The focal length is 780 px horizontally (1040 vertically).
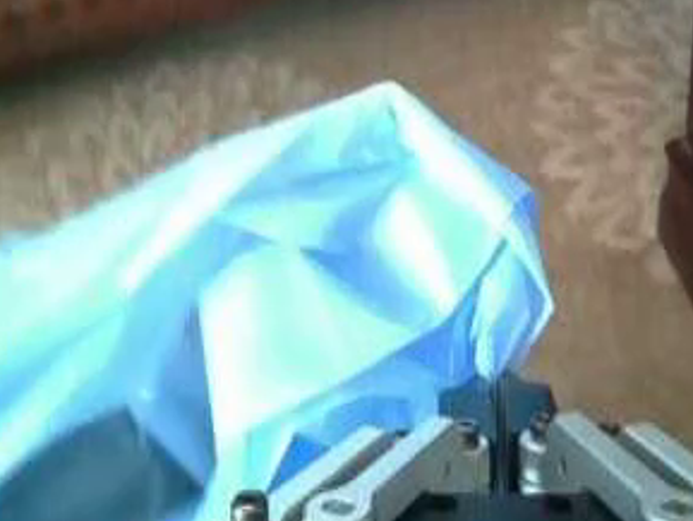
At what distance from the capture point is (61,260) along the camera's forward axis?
0.811 ft

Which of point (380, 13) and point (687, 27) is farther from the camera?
point (380, 13)

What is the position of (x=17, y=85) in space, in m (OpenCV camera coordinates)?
(-0.392, -0.160, 0.978)

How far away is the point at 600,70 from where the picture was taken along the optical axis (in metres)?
0.793

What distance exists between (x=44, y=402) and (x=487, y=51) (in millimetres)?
689

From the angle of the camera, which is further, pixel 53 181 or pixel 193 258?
pixel 53 181

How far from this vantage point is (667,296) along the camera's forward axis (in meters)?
0.608

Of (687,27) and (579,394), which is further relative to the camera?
(687,27)

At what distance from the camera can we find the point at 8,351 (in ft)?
0.785

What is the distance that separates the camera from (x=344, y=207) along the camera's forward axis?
0.767 ft

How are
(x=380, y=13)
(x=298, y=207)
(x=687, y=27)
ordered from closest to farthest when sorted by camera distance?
(x=298, y=207), (x=687, y=27), (x=380, y=13)

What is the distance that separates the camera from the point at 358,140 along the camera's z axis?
0.231 metres

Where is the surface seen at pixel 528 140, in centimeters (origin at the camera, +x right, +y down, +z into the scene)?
(18.0, -8.9, 75.3)

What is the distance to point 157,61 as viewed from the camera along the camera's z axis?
0.958m

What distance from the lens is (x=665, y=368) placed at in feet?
1.873

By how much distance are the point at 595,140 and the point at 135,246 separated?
587 millimetres

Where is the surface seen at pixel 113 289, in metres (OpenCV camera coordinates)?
(-0.066, 0.006, 0.237)

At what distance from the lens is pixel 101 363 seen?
0.243 metres

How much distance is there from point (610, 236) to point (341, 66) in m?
0.360

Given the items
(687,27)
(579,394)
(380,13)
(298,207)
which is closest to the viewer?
(298,207)

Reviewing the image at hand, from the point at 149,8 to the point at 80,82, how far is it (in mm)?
166

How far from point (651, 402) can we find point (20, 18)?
66.7 centimetres

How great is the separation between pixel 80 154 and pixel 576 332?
550mm
